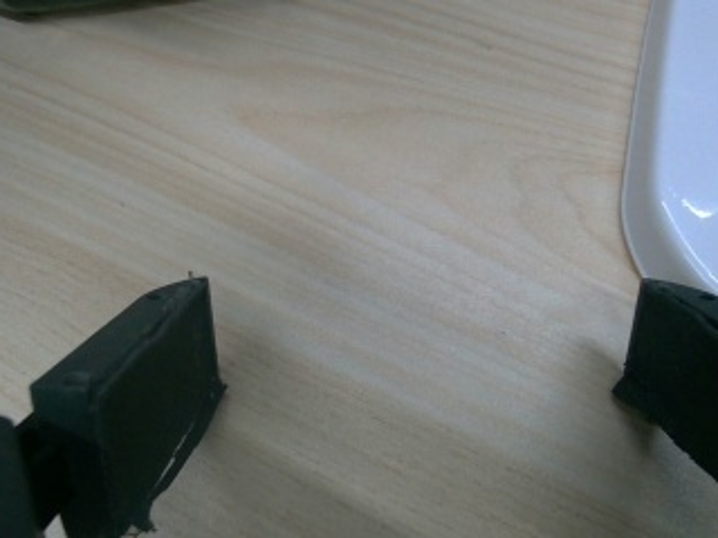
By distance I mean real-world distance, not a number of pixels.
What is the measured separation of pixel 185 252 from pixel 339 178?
1.65 inches

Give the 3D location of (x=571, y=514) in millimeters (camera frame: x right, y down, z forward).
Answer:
(38, 45, 86)

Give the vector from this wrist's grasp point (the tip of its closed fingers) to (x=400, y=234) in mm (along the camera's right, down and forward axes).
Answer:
(-3, -15, 5)

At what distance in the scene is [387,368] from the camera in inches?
3.98

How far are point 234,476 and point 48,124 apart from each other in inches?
4.37

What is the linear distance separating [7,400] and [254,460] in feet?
0.172

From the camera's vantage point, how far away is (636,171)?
11.7 cm

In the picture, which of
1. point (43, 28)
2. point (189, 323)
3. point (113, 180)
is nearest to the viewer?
point (189, 323)

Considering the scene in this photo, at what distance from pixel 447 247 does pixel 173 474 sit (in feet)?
0.242

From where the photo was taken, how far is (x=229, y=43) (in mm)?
152

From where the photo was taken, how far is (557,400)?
96 mm

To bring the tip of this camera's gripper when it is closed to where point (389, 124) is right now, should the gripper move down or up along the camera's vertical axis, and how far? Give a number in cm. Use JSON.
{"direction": "up", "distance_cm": 4.6}

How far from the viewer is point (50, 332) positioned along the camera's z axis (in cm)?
10.8

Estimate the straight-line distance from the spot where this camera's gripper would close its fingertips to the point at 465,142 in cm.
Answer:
4.7

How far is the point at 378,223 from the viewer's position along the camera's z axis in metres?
0.118

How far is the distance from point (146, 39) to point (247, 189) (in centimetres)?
7.1

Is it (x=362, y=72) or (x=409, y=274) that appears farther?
(x=362, y=72)

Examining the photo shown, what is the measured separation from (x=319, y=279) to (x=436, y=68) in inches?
3.03

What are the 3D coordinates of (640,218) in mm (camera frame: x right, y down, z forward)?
(65, -12, 109)

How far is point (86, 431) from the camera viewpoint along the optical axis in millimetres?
54

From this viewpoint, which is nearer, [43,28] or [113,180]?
[113,180]

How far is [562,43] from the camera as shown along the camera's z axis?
0.148m

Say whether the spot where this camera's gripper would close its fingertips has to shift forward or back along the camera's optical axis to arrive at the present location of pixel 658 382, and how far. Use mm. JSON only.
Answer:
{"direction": "back", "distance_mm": 34}

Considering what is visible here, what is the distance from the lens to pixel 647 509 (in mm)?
86

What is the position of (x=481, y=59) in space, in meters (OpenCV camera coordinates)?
(0.037, -0.063, 0.145)

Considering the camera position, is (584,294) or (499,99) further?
(499,99)

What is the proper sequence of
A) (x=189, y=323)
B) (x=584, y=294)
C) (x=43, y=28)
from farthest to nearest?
(x=43, y=28) → (x=584, y=294) → (x=189, y=323)
